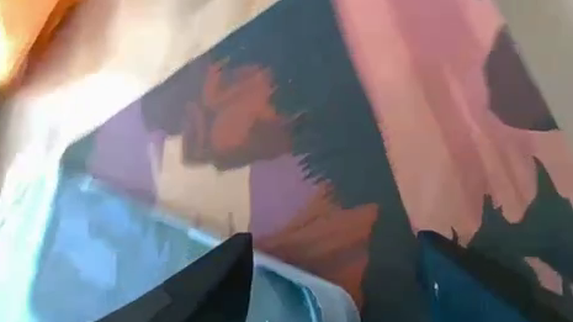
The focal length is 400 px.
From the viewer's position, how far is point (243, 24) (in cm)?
17.3

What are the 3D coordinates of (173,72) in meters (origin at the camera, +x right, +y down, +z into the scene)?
(-0.053, -0.041, 0.192)

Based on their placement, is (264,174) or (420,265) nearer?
(420,265)

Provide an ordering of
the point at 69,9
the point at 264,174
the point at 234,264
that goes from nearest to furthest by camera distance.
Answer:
the point at 234,264 → the point at 264,174 → the point at 69,9

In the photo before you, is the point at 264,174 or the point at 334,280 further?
the point at 264,174

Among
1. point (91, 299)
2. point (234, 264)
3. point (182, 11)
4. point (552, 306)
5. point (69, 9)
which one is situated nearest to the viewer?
point (552, 306)

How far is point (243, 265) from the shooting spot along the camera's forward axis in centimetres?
9.1

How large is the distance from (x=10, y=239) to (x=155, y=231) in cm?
12.2

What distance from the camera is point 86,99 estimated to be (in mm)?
233

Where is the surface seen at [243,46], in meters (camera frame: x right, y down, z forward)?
(-0.018, -0.047, 0.168)

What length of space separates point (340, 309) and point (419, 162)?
0.155 ft

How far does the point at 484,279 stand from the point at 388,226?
0.038m

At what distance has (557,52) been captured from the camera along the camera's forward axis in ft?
0.337

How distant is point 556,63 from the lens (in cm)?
10.2

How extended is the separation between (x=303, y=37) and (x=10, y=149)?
228 millimetres

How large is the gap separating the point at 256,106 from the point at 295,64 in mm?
21

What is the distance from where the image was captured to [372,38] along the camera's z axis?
0.440 feet

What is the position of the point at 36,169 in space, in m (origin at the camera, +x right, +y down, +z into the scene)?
(-0.145, 0.005, 0.237)

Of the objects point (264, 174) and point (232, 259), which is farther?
point (264, 174)

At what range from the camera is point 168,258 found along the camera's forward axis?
0.500 feet

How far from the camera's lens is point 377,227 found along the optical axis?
0.115m

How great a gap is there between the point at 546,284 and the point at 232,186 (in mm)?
102

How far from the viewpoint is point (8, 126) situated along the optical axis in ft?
0.931
